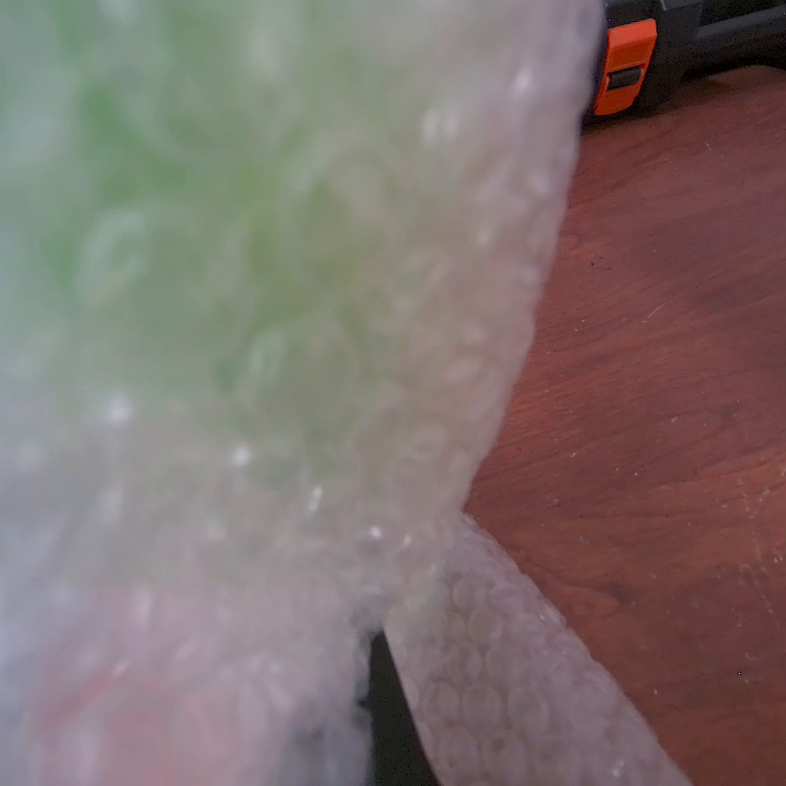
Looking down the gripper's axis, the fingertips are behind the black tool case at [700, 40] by 31.6 cm.
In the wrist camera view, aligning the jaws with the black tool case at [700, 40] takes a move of 24.0 cm to the right and 15.2 cm up.
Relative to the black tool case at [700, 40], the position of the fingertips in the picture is lower.
